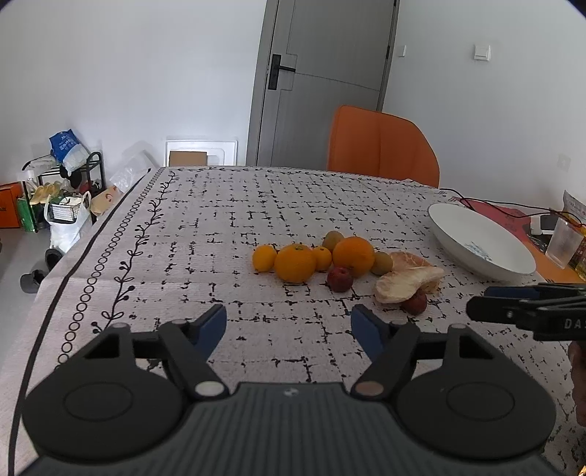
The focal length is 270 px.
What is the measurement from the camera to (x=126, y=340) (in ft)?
0.246

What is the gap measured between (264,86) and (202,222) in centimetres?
147.3

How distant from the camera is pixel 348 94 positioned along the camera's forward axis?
1582mm

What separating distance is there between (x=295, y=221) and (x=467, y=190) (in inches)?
42.34

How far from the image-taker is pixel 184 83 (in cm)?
134.4

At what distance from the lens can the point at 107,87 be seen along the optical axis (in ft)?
3.955

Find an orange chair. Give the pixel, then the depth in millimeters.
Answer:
(381, 146), 866 millimeters

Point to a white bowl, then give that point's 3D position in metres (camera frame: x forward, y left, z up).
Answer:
(479,244), at (0.384, -0.323, 0.001)

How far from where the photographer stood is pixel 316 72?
1466mm

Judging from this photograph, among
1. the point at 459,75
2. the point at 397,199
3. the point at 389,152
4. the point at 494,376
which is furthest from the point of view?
the point at 459,75

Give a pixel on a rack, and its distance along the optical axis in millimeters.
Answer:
(102,173), 1470 millimeters

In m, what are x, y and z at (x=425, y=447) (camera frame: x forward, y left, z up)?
(0.038, -0.027, -0.041)

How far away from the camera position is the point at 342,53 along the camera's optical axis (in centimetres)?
141.7

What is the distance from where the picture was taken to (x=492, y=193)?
2.934ft

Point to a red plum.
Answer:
[340, 279]

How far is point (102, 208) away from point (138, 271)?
150.7 cm

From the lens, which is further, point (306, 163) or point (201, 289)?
point (306, 163)

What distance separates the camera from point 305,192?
448mm

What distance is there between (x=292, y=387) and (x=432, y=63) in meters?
1.672

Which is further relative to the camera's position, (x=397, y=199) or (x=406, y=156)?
(x=406, y=156)

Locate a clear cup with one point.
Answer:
(566,242)

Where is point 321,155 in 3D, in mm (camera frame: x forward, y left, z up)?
(1777, -208, 606)

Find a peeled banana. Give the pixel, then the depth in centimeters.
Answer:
[406,284], 23.2 centimeters
